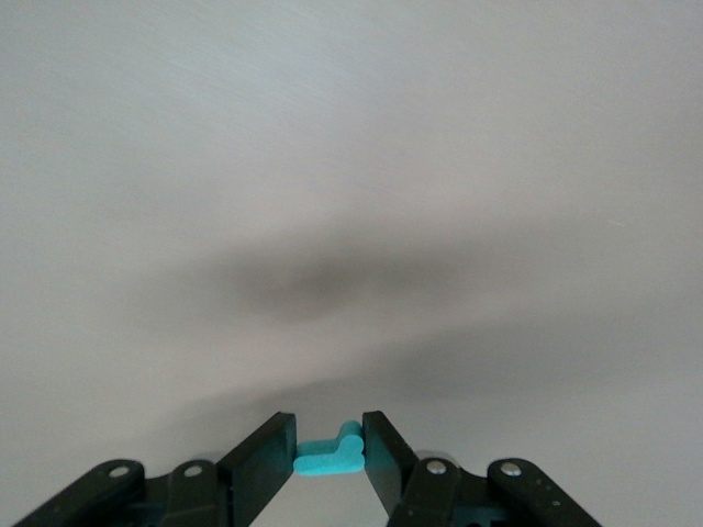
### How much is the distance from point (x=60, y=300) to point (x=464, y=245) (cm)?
16.6 centimeters

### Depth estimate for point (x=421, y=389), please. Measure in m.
0.190 meters

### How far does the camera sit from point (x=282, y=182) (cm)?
16.6 centimeters

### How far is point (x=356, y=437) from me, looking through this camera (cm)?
13.8 centimeters

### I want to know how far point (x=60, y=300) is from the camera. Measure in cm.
17.1 centimeters

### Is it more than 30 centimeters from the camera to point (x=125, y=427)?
No

